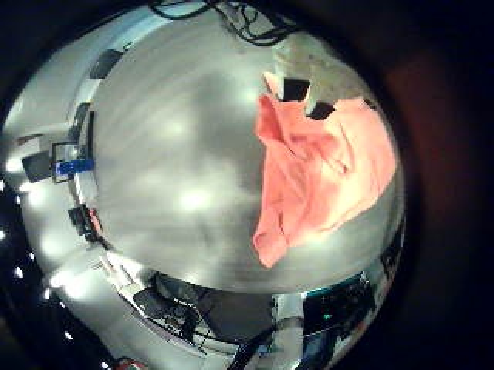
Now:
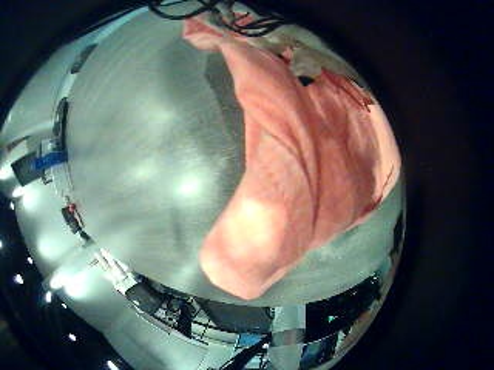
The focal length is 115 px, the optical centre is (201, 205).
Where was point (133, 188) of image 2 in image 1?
[189, 210]
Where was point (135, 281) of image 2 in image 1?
[143, 286]
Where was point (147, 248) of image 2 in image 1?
[187, 252]
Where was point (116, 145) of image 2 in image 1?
[177, 178]
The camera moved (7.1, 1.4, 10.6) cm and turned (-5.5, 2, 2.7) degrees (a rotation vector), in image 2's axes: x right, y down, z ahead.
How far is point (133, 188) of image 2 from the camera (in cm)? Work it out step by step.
In image 1: (189, 210)
Lens distortion: too large to triangulate
Depth ≈ 16.9 cm
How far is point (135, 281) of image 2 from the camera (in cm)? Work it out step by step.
In image 1: (143, 286)
Lens distortion: too large to triangulate
Depth ≈ 97.9 cm
